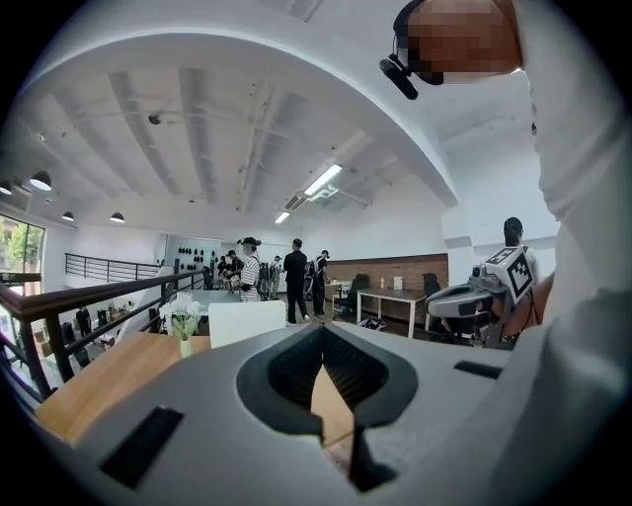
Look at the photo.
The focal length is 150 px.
Q: Estimate how far from the lens the spot at pixel (x=322, y=129) is.
A: about 2.16 meters
Q: Compute the depth of the spot at pixel (x=275, y=172) in camera coordinates.
A: about 3.41 meters
Q: Along the viewing direction, how far away is the spot at pixel (x=243, y=287)?
A: about 1.69 meters
